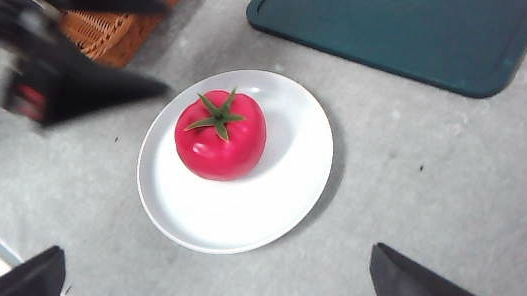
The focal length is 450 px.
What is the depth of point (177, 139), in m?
0.388
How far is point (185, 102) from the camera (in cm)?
46.6
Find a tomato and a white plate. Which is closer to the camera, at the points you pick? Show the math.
Tomato: at (220, 129), depth ~ 37.1 cm
White plate: at (208, 216), depth ~ 40.9 cm
Compare the depths: 37.1 < 40.9
Closer: tomato
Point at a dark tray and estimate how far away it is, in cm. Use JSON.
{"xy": [426, 11], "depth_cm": 43.7}
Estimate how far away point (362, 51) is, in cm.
43.8
